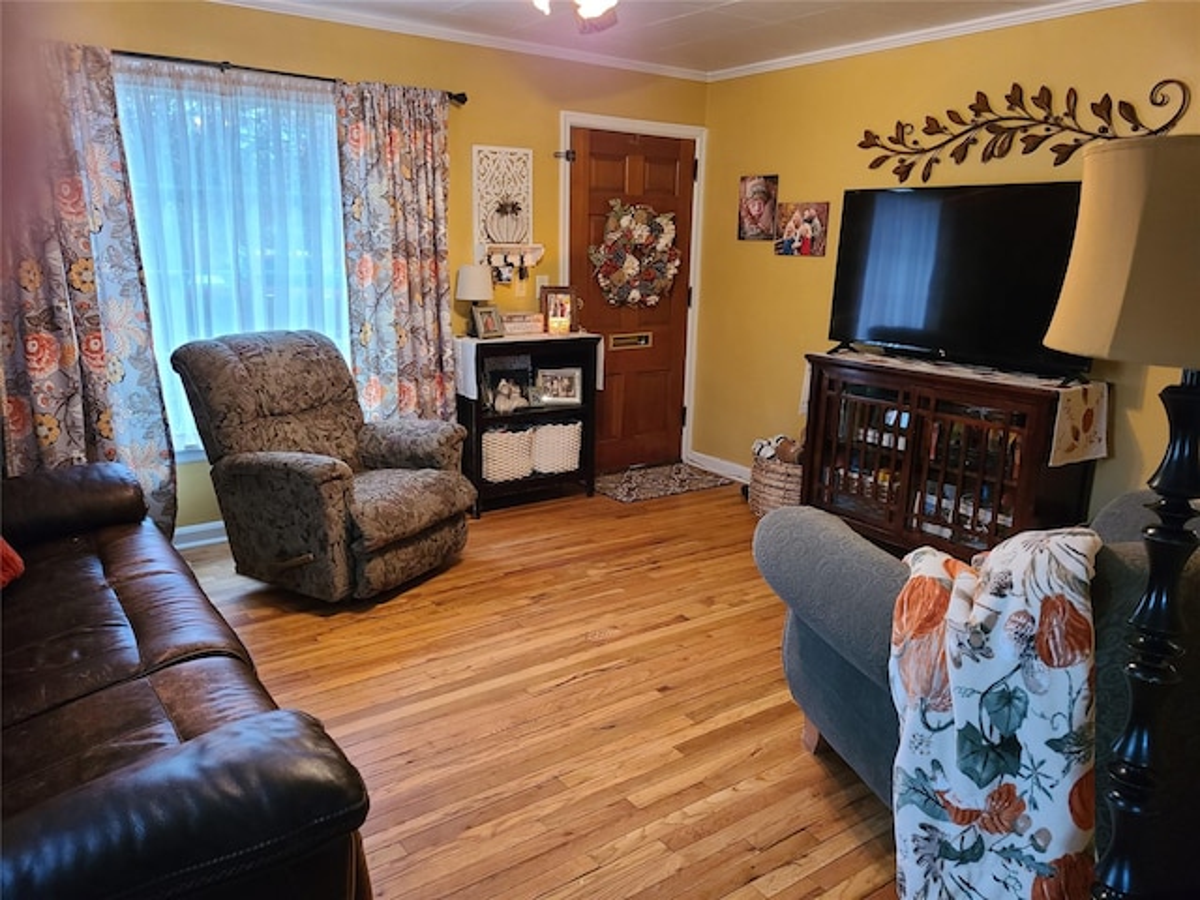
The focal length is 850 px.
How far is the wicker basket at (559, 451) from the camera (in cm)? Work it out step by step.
Edge pixels: (555, 424), (555, 474)
Physical size: about 27.6 cm
Size in pixels = 474 - 424 = 50 px
Distance = focal length * physical size / size in pixels = 850 * 27.6 / 50 = 469.2 cm
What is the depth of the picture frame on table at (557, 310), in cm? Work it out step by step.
Edge pixels: (558, 285), (558, 333)
Physical size: about 26.3 cm
Size in pixels = 333 - 285 = 48 px
Distance = focal length * physical size / size in pixels = 850 * 26.3 / 48 = 465.7 cm
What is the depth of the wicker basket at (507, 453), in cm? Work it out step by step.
Edge pixels: (503, 430), (503, 482)
Physical size: about 27.5 cm
Size in pixels = 482 - 430 = 52 px
Distance = focal length * physical size / size in pixels = 850 * 27.5 / 52 = 449.5 cm
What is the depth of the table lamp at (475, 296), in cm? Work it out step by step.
Edge pixels: (471, 264), (471, 331)
Physical size: about 34.4 cm
Size in pixels = 331 - 264 = 67 px
Distance = focal length * physical size / size in pixels = 850 * 34.4 / 67 = 436.4 cm
